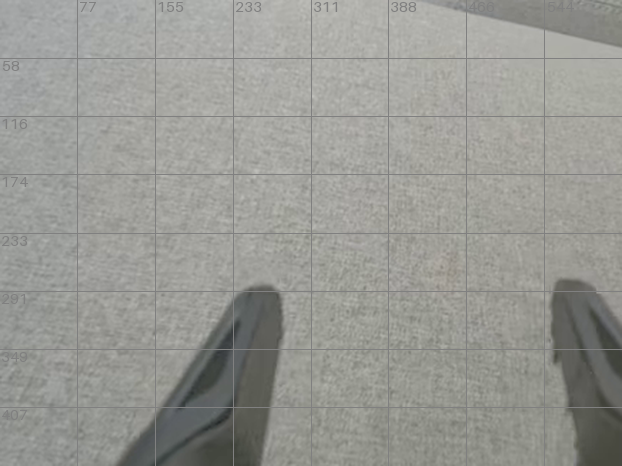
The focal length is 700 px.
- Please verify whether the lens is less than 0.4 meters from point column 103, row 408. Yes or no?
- Yes
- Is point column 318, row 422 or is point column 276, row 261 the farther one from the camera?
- Comparing how far point column 318, row 422 and point column 276, row 261 are from the camera, the farther is point column 276, row 261.
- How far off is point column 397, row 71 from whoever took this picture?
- From the lens, point column 397, row 71 is about 0.325 meters away.
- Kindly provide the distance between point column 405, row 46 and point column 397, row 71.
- The vector from point column 405, row 46 to point column 397, row 71 has a length of 0.031 meters.
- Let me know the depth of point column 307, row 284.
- The camera is separated from point column 307, row 284 by 0.220 meters.
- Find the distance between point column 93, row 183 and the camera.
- Point column 93, row 183 lies at roughly 0.244 meters from the camera.
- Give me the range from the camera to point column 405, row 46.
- The photo places point column 405, row 46 at a depth of 0.349 meters.
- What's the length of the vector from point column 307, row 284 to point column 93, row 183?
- The distance from point column 307, row 284 to point column 93, row 183 is 0.081 meters.
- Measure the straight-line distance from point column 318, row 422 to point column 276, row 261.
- The direct distance between point column 318, row 422 and point column 276, row 261 works out to 0.058 meters.
